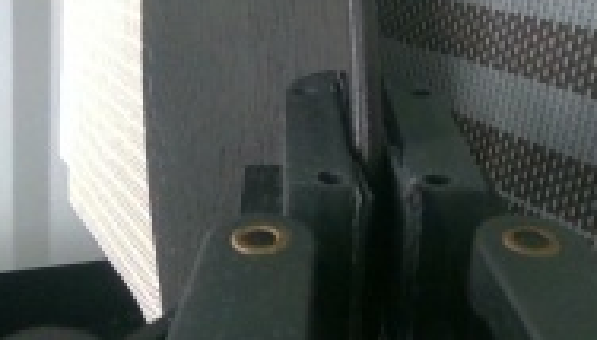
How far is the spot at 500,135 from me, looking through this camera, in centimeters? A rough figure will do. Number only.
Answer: 13
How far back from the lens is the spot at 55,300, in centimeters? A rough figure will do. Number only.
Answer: 132
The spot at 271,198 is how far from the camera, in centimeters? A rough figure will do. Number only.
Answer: 10
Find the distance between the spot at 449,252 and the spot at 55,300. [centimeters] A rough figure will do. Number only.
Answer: 135
